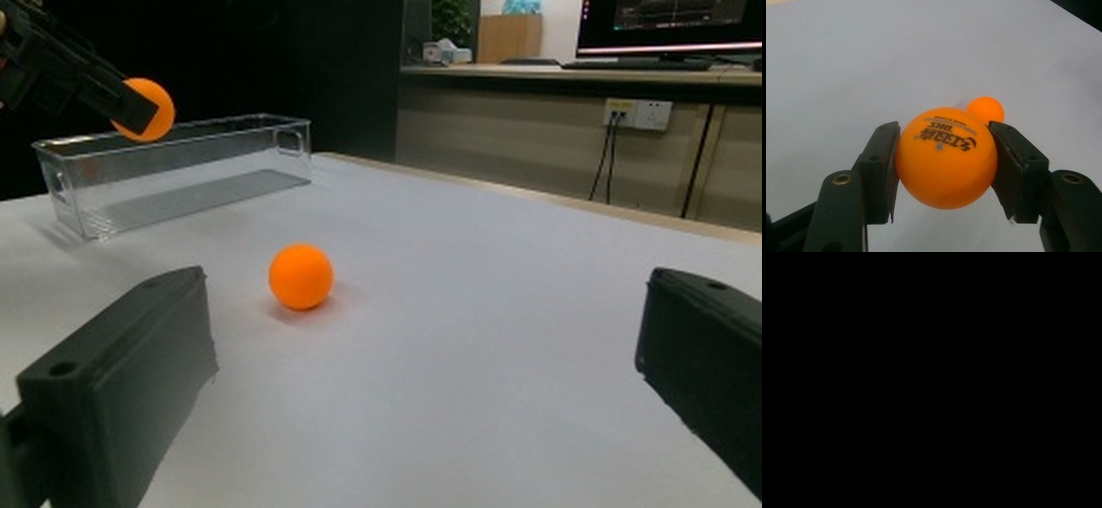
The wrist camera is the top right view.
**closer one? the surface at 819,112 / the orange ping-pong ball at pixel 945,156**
the orange ping-pong ball at pixel 945,156

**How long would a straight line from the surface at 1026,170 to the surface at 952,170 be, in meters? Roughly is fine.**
0.02 m

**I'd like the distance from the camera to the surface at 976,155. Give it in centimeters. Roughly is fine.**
7 cm

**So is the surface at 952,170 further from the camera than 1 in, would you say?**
yep

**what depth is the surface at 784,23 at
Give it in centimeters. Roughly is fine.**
27 cm

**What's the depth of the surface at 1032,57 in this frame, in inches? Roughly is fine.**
14 in

